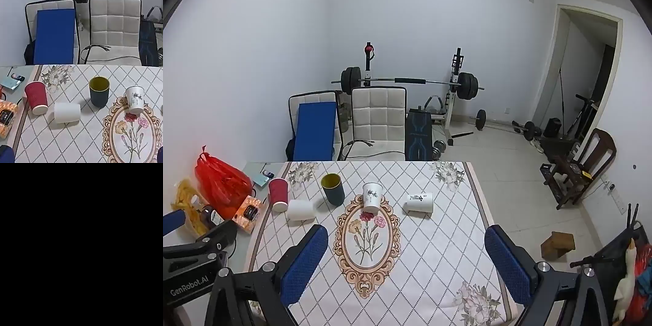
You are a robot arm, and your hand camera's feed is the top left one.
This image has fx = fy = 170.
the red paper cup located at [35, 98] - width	0.077 meters.
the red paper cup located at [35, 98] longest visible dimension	0.132 meters.
